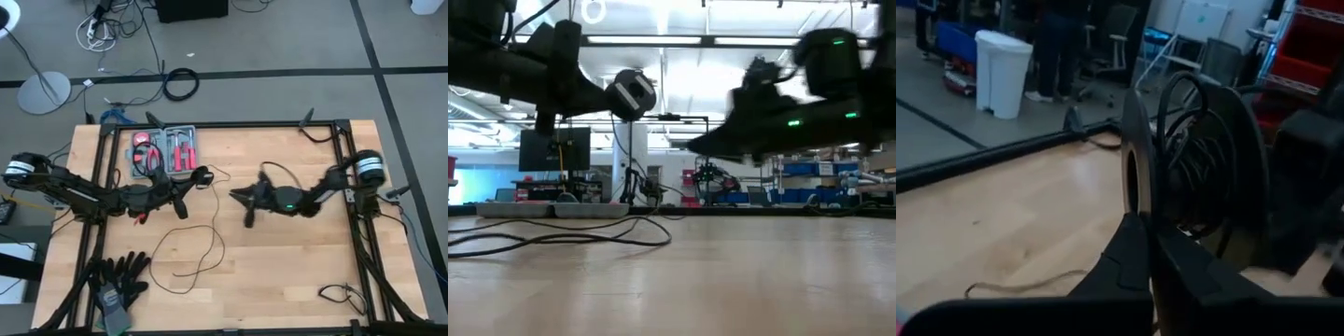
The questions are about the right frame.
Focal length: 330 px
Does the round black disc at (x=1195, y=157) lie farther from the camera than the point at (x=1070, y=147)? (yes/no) no
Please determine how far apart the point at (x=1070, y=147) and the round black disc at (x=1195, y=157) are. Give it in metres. 0.485 metres
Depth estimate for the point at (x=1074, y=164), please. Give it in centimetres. 53.2 centimetres
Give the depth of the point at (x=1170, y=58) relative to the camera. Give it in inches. 194.7 inches
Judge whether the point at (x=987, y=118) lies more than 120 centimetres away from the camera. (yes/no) yes
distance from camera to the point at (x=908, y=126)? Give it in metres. 2.216 metres
